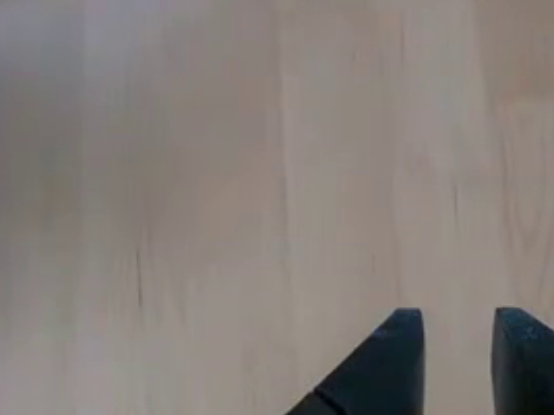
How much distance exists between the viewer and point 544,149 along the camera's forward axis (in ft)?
0.946

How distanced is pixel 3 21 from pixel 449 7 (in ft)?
0.700

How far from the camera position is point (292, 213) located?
0.298 metres

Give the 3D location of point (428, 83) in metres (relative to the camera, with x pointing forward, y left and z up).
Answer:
(0.304, -0.070, 0.057)

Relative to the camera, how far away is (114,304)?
29.9cm

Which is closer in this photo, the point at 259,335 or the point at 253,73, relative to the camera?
the point at 259,335

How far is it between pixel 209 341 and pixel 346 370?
21.5cm

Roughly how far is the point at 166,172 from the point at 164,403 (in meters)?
0.101

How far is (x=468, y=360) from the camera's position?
271 millimetres

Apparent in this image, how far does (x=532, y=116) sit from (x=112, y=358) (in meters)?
0.212

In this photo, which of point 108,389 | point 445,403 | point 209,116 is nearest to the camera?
point 445,403

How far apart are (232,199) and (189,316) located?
54 millimetres

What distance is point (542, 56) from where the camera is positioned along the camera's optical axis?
0.299 m

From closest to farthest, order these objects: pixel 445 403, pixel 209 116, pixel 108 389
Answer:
pixel 445 403 < pixel 108 389 < pixel 209 116

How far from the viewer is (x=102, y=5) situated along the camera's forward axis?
338mm

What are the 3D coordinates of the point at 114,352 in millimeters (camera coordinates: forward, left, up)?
(294, 67, -61)

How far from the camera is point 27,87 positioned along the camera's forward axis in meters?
0.332

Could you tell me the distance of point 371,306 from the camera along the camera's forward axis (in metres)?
0.282

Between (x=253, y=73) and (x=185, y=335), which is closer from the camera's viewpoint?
(x=185, y=335)

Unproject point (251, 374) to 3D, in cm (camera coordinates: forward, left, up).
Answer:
(28.3, 1.0, -7.0)

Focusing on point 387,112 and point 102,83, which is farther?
point 102,83

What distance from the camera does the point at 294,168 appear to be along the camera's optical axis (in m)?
0.303

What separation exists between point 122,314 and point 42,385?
0.043m
